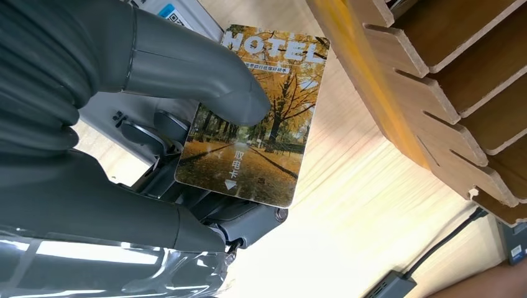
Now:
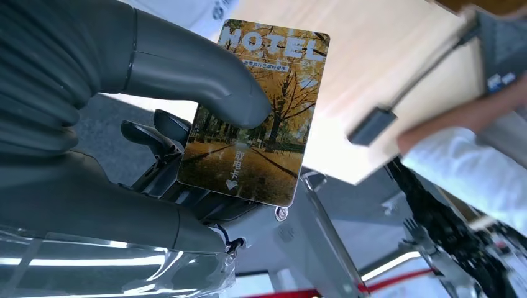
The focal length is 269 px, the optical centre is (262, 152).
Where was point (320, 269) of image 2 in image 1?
out of view
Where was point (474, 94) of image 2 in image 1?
[496, 261]
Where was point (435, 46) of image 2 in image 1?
[452, 213]
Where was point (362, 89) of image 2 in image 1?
[377, 250]
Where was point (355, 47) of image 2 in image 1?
[372, 209]
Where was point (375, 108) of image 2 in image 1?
[391, 270]
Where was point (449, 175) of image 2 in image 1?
out of view
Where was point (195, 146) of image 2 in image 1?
moved
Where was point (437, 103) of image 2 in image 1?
[457, 268]
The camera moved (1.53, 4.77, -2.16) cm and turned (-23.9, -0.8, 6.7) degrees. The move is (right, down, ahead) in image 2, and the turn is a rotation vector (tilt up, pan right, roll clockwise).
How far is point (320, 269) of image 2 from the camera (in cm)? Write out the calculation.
Same point in image 1: out of view, so can't triangulate
Estimated depth ≈ 125.2 cm
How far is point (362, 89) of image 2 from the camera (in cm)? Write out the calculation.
Same point in image 1: (377, 250)
Lens distortion: small
With the camera's turn undone = (377, 250) rotated by (23.9, 0.8, -6.7) degrees = (379, 121)
Disparity in y = 121 - 89 = 32 px
Pixels from centre = 121 - 152 = -31 px
Depth = (focal length × move down - pixels from centre × move ahead) / disparity = (269 × 4.77 - (-31) × (-2.16)) / 32 = (1283.13 - 66.96) / 32 = 1216.17 / 32 = 38.0 cm
